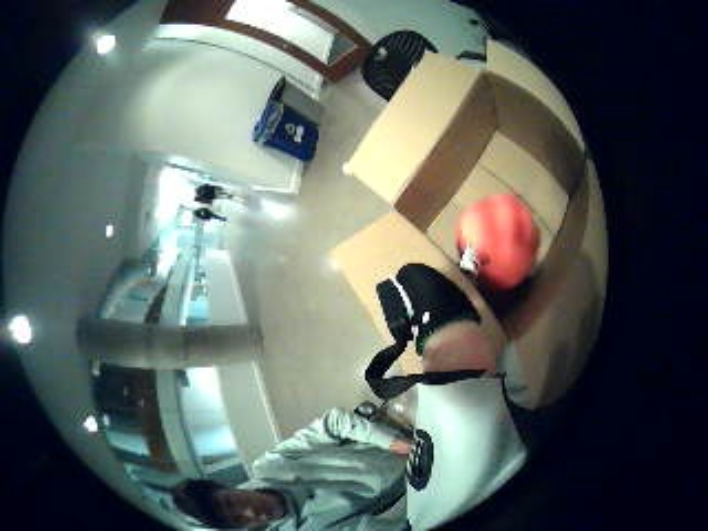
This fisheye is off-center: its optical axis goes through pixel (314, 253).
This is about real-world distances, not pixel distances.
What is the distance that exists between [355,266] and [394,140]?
17.7 centimetres

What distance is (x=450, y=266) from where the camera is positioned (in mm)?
156

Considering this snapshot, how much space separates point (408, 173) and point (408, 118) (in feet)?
0.279

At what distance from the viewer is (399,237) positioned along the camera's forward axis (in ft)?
0.644

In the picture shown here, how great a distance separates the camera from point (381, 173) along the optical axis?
20.7 cm

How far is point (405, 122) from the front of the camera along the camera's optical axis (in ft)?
0.567

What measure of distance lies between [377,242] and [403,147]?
0.129 m

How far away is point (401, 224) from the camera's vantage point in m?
0.205

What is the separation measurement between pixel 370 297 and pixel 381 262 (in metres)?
0.043

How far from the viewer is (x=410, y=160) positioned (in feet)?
0.573

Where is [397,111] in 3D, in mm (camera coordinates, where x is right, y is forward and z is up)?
(117, 180, 201)

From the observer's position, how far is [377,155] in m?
0.211

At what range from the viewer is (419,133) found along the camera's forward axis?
0.162 metres

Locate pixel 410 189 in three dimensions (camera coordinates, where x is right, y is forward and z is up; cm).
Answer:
(12.0, 18.8, 8.1)

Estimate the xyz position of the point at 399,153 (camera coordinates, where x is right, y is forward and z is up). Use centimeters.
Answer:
(10.9, 18.5, 12.8)

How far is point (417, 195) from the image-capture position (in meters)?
0.198
